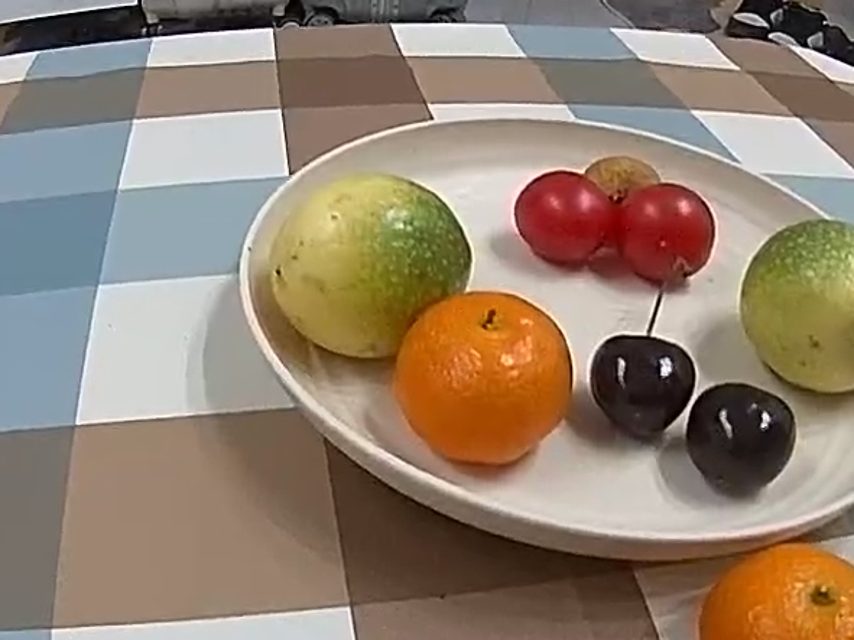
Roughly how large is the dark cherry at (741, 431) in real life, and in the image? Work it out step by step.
Real span ~ 3.1 cm
Opposite edges: (741, 383), (741, 493)
Span in pixels = 493 - 383 = 110 px
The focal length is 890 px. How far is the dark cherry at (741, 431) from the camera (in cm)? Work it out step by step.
Depth = focal length * real span / span in pixels = 890 * 3.1 / 110 = 25.1 cm
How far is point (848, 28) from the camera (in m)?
2.23
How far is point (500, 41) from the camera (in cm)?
52.1
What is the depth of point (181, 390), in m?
0.27
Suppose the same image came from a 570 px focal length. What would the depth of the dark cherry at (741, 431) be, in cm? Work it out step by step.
Depth = focal length * real span / span in pixels = 570 * 3.1 / 110 = 16.1 cm
